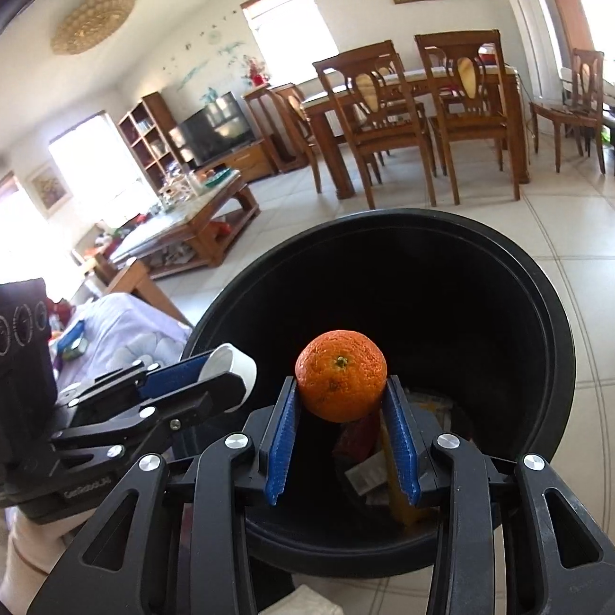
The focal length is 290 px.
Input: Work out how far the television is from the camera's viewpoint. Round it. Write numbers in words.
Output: two hundred eighty-seven centimetres
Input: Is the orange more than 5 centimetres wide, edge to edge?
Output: no
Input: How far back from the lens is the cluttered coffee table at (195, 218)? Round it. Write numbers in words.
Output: one hundred seventy-seven centimetres
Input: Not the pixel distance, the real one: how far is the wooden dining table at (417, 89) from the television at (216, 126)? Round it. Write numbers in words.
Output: two hundred seventy-seven centimetres
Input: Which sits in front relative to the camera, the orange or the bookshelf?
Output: the orange
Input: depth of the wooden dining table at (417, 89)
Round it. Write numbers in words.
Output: one hundred twenty-five centimetres
